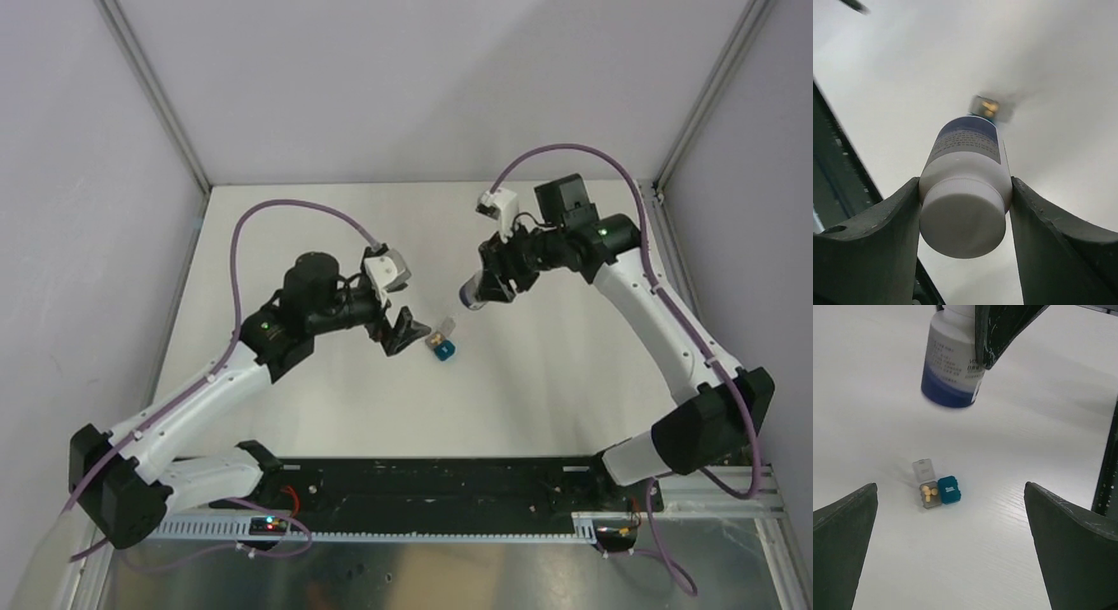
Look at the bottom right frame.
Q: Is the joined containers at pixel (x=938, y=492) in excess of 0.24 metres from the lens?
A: yes
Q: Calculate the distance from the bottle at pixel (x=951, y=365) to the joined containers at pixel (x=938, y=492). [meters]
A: 0.24
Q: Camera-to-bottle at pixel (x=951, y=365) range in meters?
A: 0.18
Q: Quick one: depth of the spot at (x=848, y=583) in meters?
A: 0.11
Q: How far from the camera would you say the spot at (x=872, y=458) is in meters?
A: 0.41
